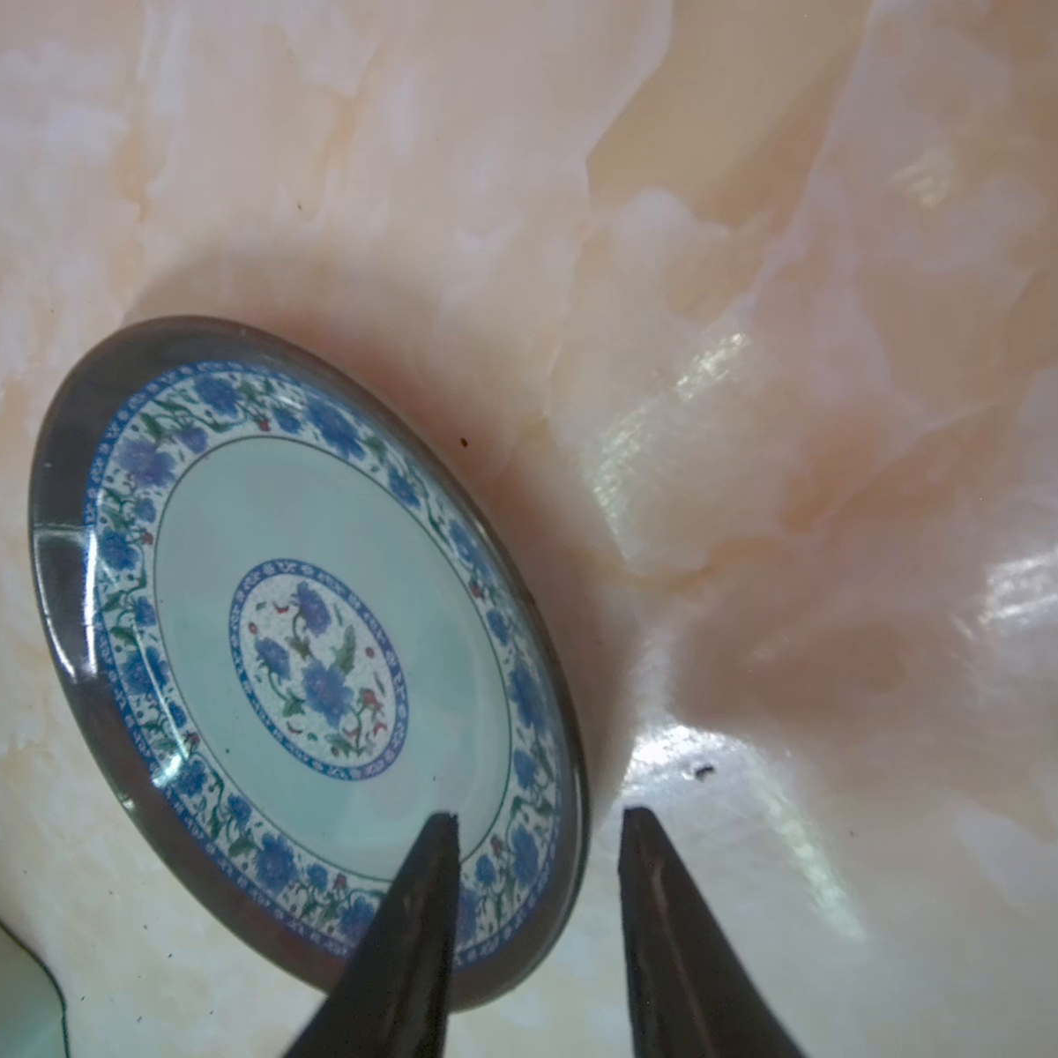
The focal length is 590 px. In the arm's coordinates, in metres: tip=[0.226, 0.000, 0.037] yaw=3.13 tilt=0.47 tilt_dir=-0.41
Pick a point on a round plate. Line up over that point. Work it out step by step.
Round plate: pixel (303, 658)
Where the gripper would land: (562, 781)
Error right in the picture ≈ -0.065 m
Error up in the picture ≈ 0.006 m
Picture right, in the arm's axes = (cos(yaw), sin(yaw)) = (cos(3.13), sin(3.13)) = (-1.000, 0.012)
Picture up, in the arm's axes = (-sin(yaw), cos(yaw)) = (-0.012, -1.000)
Move = error right · picture right + error up · picture up = -0.065 · (-1.000, 0.012) + 0.006 · (-0.012, -1.000) = (0.065, -0.007) m
Goal = tip + move = (0.226, 0.000) + (0.065, -0.007) = (0.291, -0.007) m
Length of the move = √(0.065² + (-0.007)²) = 0.065 m
Lined up to begin with (within 0.02 m)? 0.065 ≥ 0.02, so no
